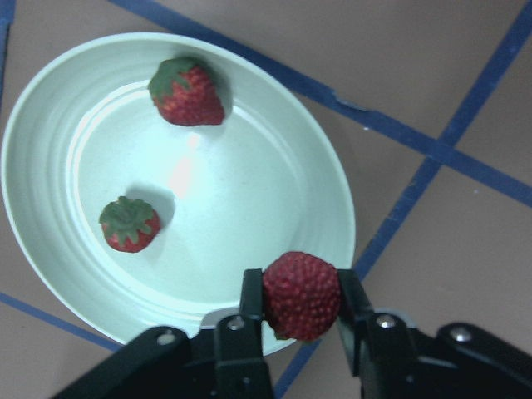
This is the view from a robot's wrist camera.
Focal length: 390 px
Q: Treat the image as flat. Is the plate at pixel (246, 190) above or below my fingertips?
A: The plate at pixel (246, 190) appears above the fingertips in the image.
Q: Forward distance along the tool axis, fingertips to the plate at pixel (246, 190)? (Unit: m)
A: About 0.068 meters, forward only.
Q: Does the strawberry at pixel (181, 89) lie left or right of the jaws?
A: It's left for the strawberry at pixel (181, 89).
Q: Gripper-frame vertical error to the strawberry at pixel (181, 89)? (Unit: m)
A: Move the gripper 0.083 meters up.
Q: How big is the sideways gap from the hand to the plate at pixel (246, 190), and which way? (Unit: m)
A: Probably 0.028 meters to the left.
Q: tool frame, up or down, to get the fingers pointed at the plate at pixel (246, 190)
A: Move the gripper up.
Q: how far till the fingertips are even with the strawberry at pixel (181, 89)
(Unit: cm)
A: Something like 3.6 centimeters.
